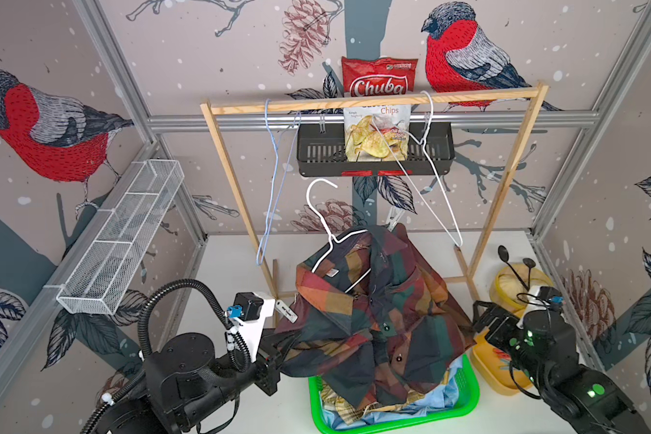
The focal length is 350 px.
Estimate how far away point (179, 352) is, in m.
0.402
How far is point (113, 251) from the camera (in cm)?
76.9
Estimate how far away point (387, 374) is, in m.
0.729
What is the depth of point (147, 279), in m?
0.978
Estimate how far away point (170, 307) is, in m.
1.101
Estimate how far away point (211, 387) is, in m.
0.431
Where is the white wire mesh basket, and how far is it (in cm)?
(108, 253), 76.3 cm
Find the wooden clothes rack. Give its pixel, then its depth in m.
(264, 262), 0.943 m
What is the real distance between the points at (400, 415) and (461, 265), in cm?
55.0
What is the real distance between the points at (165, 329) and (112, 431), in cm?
71.9
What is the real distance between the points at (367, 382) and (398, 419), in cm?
12.1
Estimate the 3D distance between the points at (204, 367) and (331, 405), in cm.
45.1
